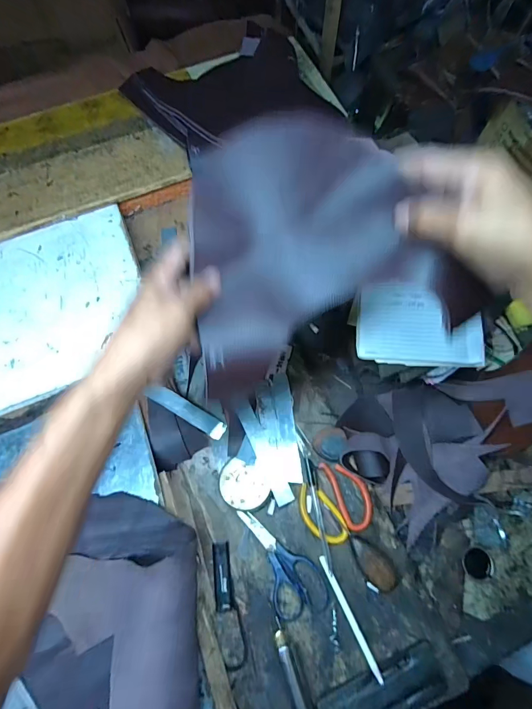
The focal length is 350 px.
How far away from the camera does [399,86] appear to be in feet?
2.54

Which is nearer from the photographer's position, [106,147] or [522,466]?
[522,466]

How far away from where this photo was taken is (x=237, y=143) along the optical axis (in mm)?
295

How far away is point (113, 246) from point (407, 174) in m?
0.53

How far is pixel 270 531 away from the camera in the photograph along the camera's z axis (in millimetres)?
486

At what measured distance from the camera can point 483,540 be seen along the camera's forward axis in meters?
0.49

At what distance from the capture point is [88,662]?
411 millimetres

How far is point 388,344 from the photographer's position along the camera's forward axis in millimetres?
456

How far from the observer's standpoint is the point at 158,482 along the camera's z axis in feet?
1.63

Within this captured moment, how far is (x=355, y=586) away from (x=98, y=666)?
327 mm

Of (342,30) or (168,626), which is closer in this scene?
(168,626)

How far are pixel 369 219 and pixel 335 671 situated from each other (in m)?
0.53

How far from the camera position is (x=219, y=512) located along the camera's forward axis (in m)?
0.50

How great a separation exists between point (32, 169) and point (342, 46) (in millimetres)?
716

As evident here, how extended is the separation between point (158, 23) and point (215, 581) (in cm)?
222.7

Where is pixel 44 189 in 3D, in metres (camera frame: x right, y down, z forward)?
(-0.414, -0.310, 0.646)

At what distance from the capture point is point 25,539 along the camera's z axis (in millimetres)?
217

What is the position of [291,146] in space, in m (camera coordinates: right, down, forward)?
(0.023, -0.182, 0.301)

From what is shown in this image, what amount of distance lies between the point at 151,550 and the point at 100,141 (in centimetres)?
74.2

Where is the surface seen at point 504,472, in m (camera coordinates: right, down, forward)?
(0.359, 0.178, 0.518)

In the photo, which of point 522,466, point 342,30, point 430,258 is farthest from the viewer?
point 342,30

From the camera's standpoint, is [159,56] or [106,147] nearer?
[106,147]

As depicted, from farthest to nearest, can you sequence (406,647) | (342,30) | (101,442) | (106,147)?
(342,30) → (106,147) → (406,647) → (101,442)
